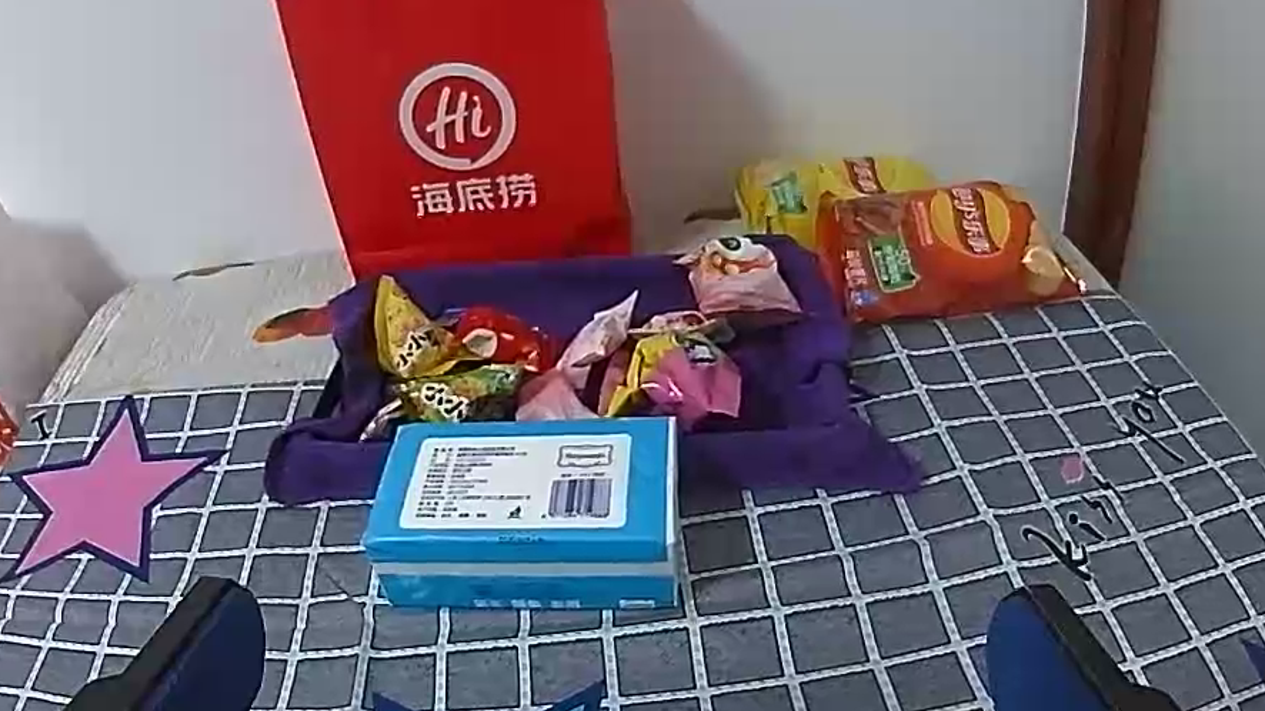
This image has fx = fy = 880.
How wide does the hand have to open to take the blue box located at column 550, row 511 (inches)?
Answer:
Close to 3.8 in.
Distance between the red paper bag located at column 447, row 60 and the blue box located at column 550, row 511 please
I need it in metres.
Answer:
I'd say 0.329 m.
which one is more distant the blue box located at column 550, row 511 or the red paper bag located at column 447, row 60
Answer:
The red paper bag is the more distant one.
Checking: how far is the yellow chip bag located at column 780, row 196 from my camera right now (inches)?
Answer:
Roughly 26.8 in from the viewpoint.
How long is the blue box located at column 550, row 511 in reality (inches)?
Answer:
I make the blue box located at column 550, row 511 about 6.1 in.
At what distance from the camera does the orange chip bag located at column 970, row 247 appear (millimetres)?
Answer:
Depth: 604 mm.
